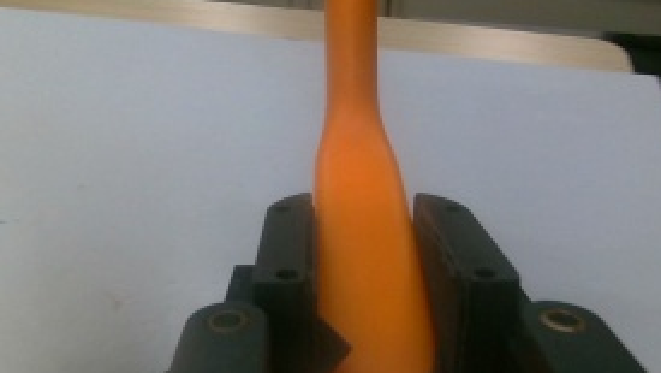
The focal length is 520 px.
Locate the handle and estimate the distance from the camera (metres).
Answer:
(354, 181), 0.126 metres

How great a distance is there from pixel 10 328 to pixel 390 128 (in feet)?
0.642

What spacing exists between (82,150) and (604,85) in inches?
11.69

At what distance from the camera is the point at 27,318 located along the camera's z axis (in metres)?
0.187

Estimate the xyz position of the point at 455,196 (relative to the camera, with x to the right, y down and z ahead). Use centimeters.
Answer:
(5.7, 0.4, 23.9)

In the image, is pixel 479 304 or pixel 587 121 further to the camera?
pixel 587 121

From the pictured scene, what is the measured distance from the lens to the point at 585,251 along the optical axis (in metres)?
0.213

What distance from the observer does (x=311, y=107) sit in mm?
298

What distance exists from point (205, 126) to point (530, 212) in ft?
0.558

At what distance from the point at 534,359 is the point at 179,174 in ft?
0.699

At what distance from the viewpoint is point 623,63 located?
0.386 m

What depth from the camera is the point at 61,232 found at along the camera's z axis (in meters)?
0.221

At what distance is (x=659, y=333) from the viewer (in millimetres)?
183

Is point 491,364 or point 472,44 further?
point 472,44

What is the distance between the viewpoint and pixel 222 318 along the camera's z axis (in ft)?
0.239

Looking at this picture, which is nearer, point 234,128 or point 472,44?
point 234,128

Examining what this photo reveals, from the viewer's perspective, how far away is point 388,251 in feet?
0.333

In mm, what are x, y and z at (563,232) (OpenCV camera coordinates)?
(98, 19, 221)
